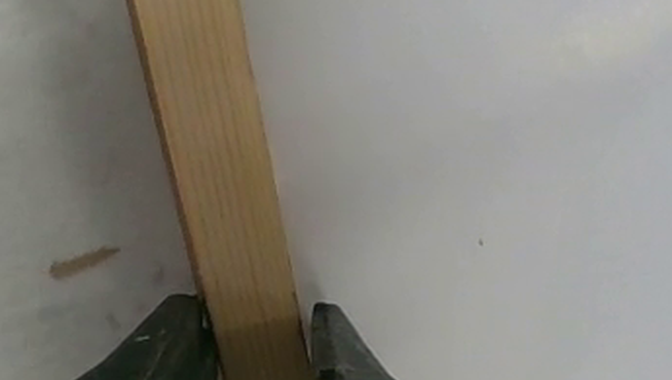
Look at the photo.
Of pixel (447,330) and pixel (137,94), the one nearer the lens is pixel (137,94).
Of pixel (341,55) and pixel (647,266), the one nearer the lens is pixel (341,55).
Of pixel (14,291) and pixel (669,213), the one nearer the lens is pixel (14,291).
The actual distance between pixel (14,291) and pixel (137,94) is close to 4.1 cm.
Pixel (447,330) and pixel (669,213) sit about 5.4 cm from each other.
Straight-line distance, pixel (341,55) to pixel (620,2): 5.6 cm.
Pixel (620,2) has a depth from the camera of 16.3 cm.
